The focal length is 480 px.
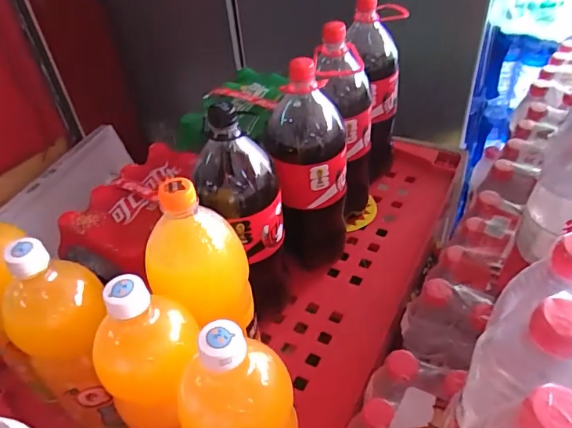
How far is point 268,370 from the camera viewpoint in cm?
36.7

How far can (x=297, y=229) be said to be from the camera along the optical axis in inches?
26.76

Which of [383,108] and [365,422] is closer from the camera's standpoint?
[365,422]

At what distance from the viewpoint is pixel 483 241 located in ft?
2.05

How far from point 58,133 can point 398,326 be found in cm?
129.7

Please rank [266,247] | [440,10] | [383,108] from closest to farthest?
1. [266,247]
2. [383,108]
3. [440,10]

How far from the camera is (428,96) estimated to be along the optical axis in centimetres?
120.7

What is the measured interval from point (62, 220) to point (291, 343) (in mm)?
351

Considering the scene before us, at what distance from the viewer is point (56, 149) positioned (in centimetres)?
151.6

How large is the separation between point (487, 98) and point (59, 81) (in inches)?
49.59

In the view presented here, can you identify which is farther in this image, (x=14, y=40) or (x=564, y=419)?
(x=14, y=40)

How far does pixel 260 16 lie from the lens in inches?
55.41

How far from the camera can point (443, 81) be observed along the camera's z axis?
1181 millimetres

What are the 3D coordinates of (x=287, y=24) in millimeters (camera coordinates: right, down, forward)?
(5, -566, 1429)

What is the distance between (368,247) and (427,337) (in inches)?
8.47

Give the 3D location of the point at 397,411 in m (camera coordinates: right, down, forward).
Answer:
(0.107, 0.190, 0.460)

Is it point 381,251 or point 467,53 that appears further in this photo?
point 467,53

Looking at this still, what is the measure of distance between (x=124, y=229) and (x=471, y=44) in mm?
903

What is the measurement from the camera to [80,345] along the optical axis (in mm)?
427

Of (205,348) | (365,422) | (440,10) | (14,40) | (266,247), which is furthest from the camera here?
(14,40)

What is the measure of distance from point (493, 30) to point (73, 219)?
0.98m

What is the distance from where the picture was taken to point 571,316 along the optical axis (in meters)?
0.27

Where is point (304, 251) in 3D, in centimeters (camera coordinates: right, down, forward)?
(2.8, 5.5, 70.6)
